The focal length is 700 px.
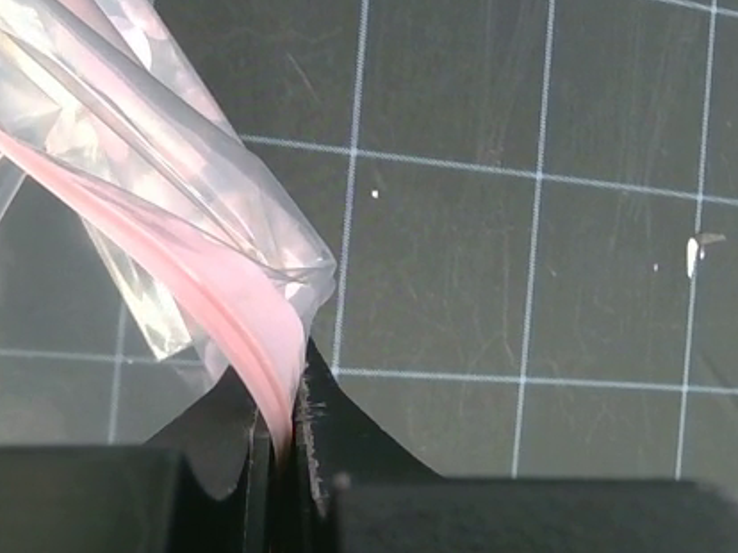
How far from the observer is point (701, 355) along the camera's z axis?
421mm

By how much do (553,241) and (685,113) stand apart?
0.370 ft

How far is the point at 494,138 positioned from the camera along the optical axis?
1.227ft

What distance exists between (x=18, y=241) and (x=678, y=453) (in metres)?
0.370

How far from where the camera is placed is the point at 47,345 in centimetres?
30.0

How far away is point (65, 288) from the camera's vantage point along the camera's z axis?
11.92 inches

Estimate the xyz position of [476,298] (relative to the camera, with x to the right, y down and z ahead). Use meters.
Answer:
(0.055, 0.012, 0.372)

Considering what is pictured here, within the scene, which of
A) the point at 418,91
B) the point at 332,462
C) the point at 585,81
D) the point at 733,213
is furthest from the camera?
the point at 733,213

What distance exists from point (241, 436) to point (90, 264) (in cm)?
24.6

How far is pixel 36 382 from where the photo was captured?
0.299 metres

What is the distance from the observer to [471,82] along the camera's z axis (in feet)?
1.210

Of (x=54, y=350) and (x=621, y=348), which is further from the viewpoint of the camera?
(x=621, y=348)

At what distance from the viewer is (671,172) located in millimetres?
412

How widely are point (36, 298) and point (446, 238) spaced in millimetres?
202

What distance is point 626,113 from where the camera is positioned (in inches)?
15.79

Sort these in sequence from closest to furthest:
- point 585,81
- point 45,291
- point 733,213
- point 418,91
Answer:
point 45,291
point 418,91
point 585,81
point 733,213

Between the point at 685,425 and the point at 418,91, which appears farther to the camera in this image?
the point at 685,425

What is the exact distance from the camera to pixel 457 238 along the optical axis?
36.8cm

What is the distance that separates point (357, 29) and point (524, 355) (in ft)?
0.624

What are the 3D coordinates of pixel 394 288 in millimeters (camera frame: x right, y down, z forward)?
(12, 6, 356)

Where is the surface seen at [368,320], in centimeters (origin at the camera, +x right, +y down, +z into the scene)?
(-0.1, 2.2, 35.2)

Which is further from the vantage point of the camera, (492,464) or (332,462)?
(492,464)

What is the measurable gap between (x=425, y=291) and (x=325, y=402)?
0.858ft
